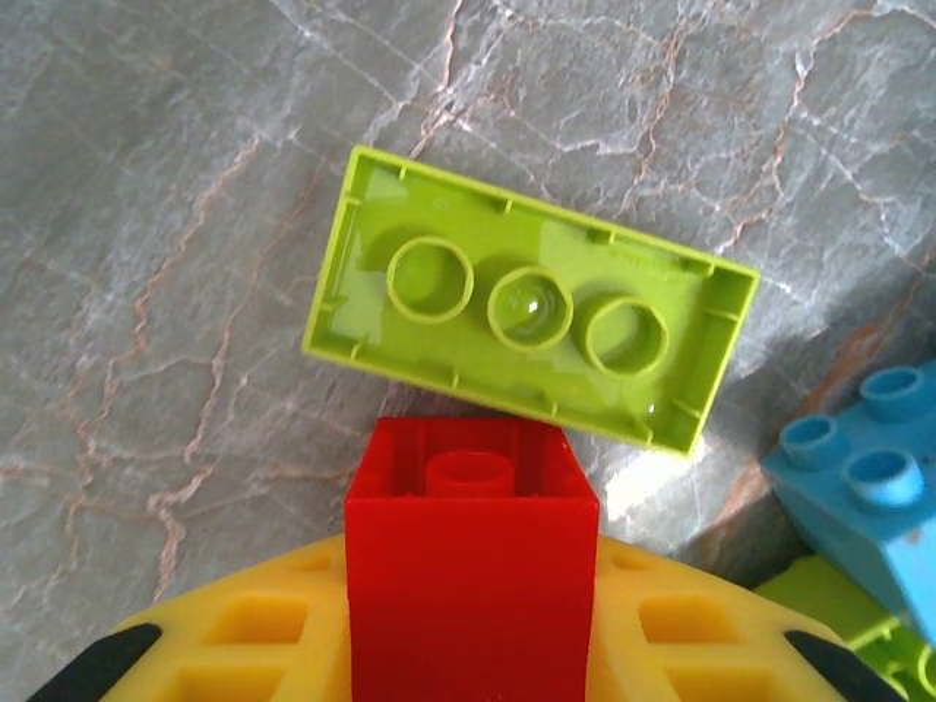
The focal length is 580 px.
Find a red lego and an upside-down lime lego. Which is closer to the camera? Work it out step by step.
Red lego: pixel (471, 541), depth ≈ 7.1 cm
Upside-down lime lego: pixel (533, 315), depth ≈ 9.4 cm
Compare the depths: 7.1 < 9.4
Closer: red lego
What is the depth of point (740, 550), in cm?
11.1
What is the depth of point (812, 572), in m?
0.103
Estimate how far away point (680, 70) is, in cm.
9.4
